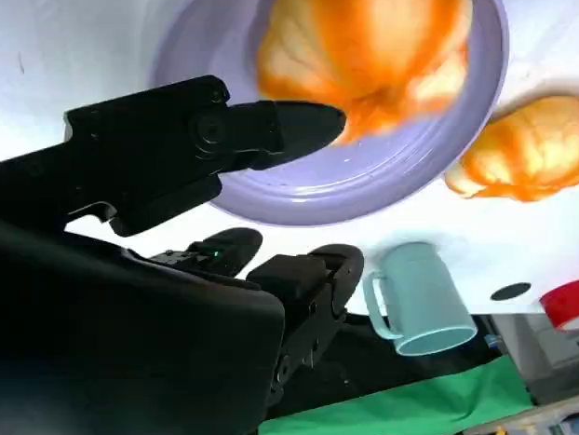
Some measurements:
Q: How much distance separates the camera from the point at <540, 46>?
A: Roughly 213 millimetres from the viewpoint.
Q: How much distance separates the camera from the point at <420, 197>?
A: Roughly 315 millimetres from the viewpoint.
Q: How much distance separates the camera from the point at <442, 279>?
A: Roughly 350 millimetres from the viewpoint.
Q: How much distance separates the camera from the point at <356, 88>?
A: Roughly 165 millimetres from the viewpoint.
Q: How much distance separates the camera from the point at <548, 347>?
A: Roughly 1891 millimetres from the viewpoint.
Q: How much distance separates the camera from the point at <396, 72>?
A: Roughly 157 millimetres from the viewpoint.
